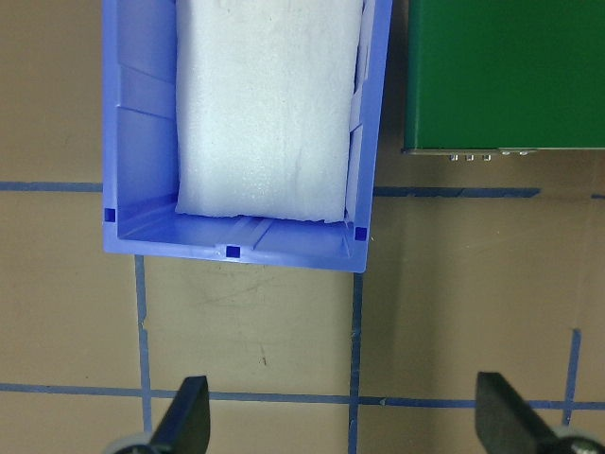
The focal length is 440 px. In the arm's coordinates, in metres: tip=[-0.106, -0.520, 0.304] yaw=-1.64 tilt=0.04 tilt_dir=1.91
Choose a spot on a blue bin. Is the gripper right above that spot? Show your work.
Blue bin: at (142, 222)
Going straight down, the gripper lands at: (328, 244)
Offset right in the picture ≈ -0.155 m
Offset up in the picture ≈ 0.038 m
Picture right, in the arm's axes = (cos(yaw), sin(yaw)) = (cos(-1.64), sin(-1.64)) = (-0.069, -0.998)
Picture up, in the arm's axes = (-sin(yaw), cos(yaw)) = (0.998, -0.069)
Move = offset right × picture right + offset up × picture up = -0.155 × (-0.069, -0.998) + 0.038 × (0.998, -0.069) = (0.049, 0.152) m
Target = tip + move = (-0.106, -0.520) + (0.049, 0.152) = (-0.057, -0.368) m
Distance to move = √(0.049² + 0.152²) = 0.160 m
Lined up (within 0.02 m)? 0.160 ≥ 0.02, so no
